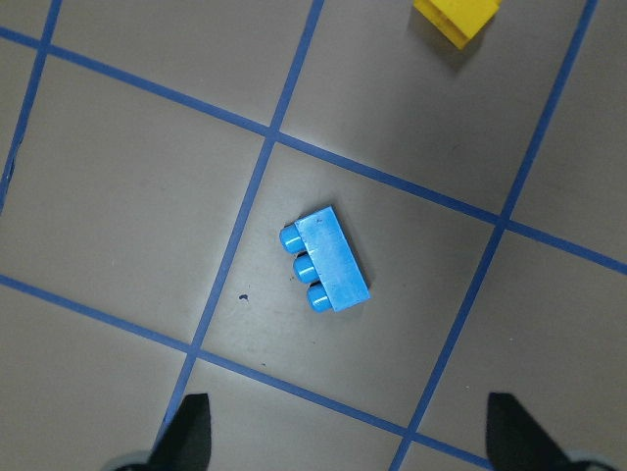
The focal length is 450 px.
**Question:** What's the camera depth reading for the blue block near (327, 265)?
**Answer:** 0.426 m

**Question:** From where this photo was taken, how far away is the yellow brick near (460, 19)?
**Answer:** 0.397 m

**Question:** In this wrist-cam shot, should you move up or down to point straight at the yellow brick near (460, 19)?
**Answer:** up

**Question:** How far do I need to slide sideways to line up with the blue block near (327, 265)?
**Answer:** left 0.004 m

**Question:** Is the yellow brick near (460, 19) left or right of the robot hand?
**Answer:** right

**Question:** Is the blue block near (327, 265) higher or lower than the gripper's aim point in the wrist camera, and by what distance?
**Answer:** up 0.001 m

